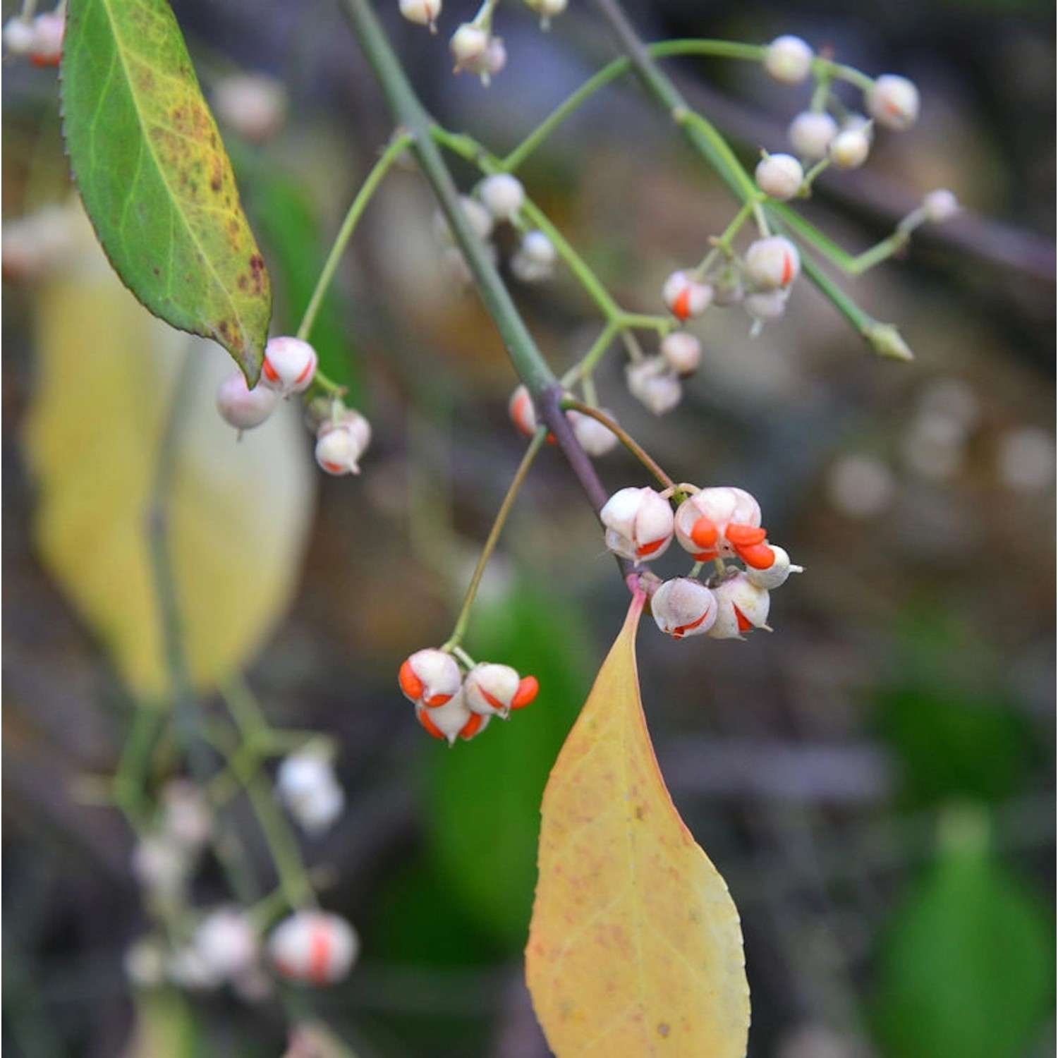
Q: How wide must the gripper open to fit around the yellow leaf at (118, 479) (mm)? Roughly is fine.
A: Roughly 27 mm.
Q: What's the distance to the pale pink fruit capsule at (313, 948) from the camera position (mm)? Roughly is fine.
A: Roughly 174 mm.
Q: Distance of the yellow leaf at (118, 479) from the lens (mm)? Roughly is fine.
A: Roughly 198 mm.
